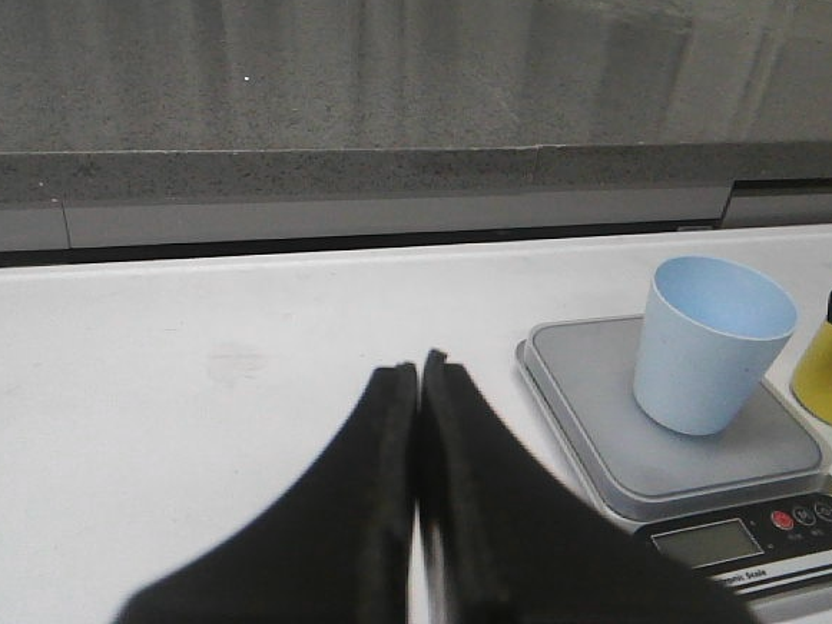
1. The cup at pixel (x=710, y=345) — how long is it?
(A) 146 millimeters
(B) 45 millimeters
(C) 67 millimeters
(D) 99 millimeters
D
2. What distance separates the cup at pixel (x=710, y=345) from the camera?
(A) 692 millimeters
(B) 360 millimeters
B
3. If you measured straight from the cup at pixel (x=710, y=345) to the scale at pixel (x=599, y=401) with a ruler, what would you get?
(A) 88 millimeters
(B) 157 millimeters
A
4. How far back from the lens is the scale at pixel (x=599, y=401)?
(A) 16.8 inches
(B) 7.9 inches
A
